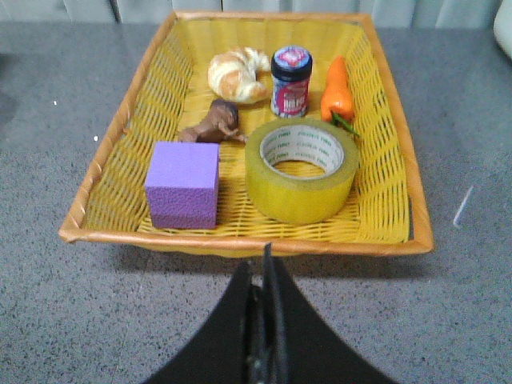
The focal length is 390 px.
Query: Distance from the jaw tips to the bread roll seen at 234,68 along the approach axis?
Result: ~41.7 centimetres
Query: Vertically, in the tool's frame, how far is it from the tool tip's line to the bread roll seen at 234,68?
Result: 3.1 centimetres up
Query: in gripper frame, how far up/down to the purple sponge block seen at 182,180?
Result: 4.5 centimetres down
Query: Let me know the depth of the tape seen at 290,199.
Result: ~35.6 centimetres
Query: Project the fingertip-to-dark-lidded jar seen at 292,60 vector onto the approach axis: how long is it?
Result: ~37.4 centimetres
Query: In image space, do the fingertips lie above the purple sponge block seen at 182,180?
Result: No
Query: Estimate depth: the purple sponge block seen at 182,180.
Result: ~33.6 centimetres
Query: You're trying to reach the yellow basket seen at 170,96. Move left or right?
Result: Left
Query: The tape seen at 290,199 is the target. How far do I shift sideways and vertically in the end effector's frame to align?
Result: 2.9 centimetres right, then 6.8 centimetres down
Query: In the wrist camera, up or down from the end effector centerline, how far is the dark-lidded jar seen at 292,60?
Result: 4.3 centimetres up
